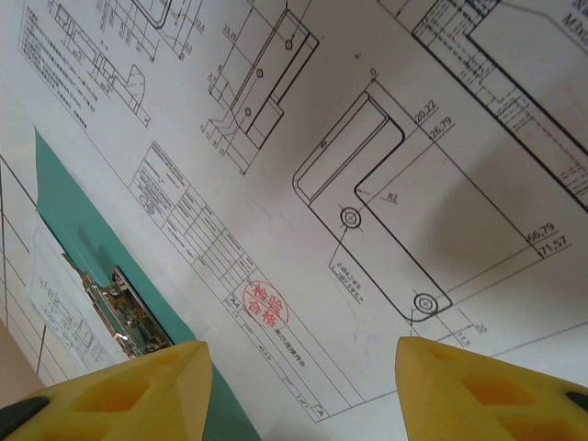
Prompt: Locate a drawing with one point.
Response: <367, 138>

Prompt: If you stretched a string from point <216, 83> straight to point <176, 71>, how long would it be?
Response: About 2.3 cm

